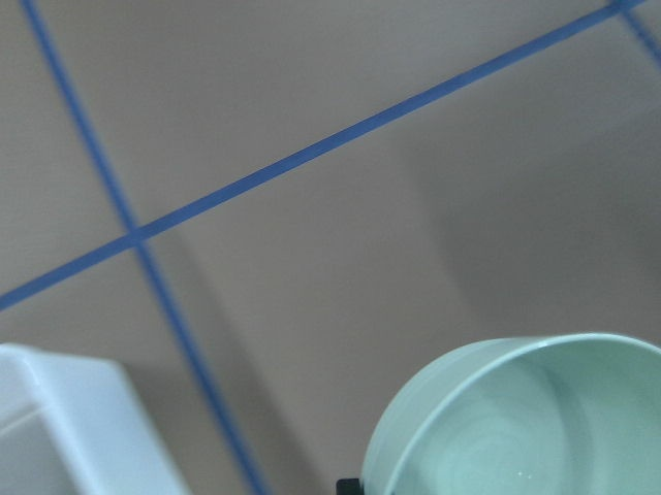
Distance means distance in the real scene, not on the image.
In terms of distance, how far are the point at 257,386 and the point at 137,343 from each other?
0.091 meters

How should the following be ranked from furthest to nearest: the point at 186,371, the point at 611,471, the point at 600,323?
the point at 186,371 > the point at 600,323 > the point at 611,471

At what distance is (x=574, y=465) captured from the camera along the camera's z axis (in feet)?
0.621

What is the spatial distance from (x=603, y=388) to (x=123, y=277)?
299 mm

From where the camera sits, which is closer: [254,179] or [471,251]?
[471,251]

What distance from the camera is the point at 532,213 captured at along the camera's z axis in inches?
11.94

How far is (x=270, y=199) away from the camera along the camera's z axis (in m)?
0.330

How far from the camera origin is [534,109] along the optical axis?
12.16 inches

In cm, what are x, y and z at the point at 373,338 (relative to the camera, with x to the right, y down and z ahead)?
(2.8, 5.8, 31.2)

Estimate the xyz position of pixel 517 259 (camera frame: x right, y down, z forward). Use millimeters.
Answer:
(118, 6, 303)

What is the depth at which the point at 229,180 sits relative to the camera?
0.336 m

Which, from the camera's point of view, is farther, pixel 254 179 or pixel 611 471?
pixel 254 179

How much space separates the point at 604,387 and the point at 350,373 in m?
0.162

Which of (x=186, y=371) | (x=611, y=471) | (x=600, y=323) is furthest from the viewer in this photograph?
(x=186, y=371)

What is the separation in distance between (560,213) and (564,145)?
0.044 m

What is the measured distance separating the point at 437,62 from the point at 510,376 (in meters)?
0.220

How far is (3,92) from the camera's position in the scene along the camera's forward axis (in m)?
0.371

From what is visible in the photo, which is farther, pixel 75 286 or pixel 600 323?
pixel 75 286

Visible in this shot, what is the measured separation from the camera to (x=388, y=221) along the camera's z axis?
0.317 meters

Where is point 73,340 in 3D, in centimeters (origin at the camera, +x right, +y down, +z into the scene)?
(-18.4, 6.5, 34.4)

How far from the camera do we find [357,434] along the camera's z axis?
0.309 meters

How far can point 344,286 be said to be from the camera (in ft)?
1.044

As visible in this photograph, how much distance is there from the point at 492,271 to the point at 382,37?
174 mm
